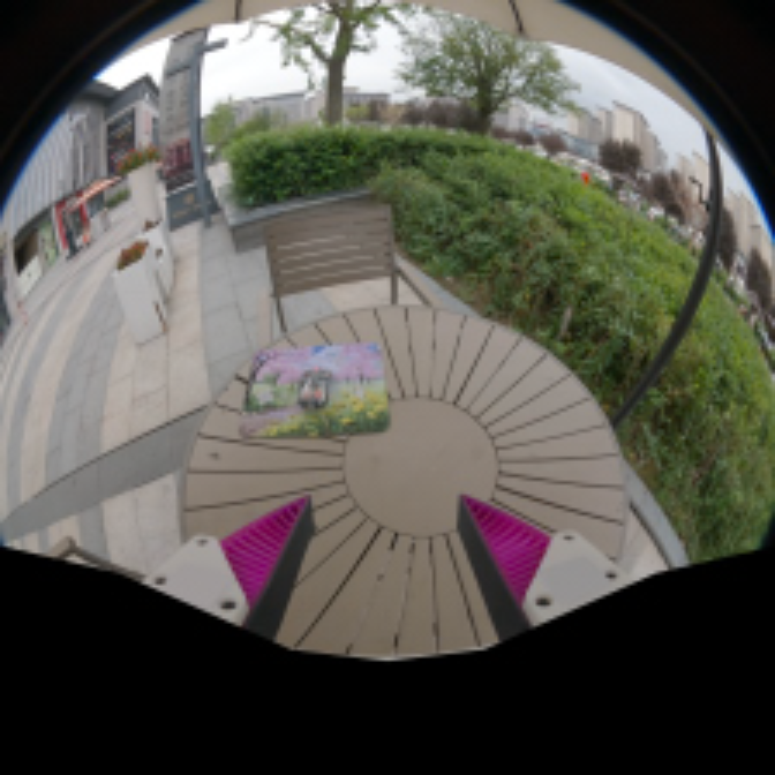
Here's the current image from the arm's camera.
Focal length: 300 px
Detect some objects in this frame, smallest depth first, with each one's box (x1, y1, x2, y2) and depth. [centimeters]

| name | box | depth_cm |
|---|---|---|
| colorful floral mouse pad | [239, 343, 391, 439] | 55.1 |
| brown slatted chair | [266, 204, 439, 332] | 103.8 |
| white planter | [138, 221, 173, 298] | 210.1 |
| green hedge | [225, 128, 495, 208] | 239.9 |

